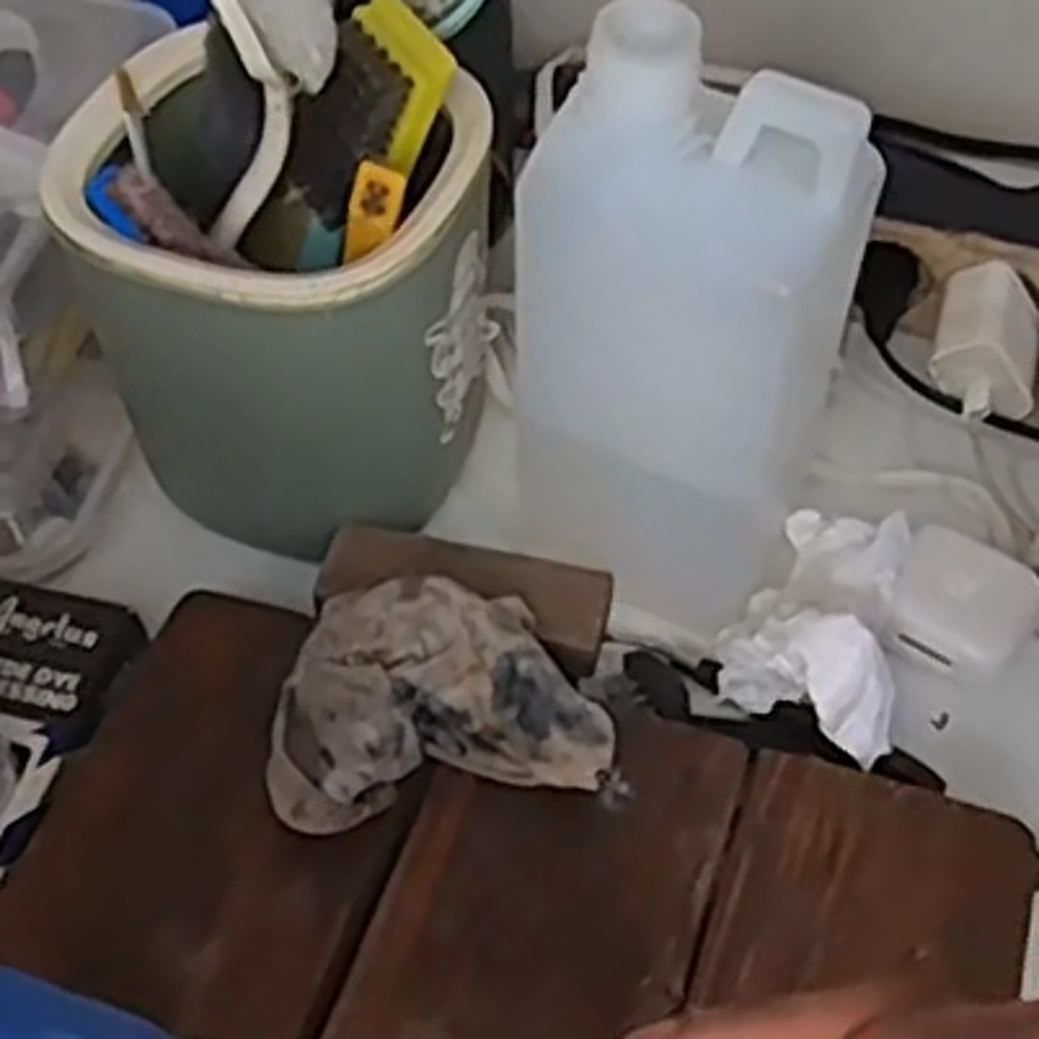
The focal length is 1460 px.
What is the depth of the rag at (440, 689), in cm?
43.3
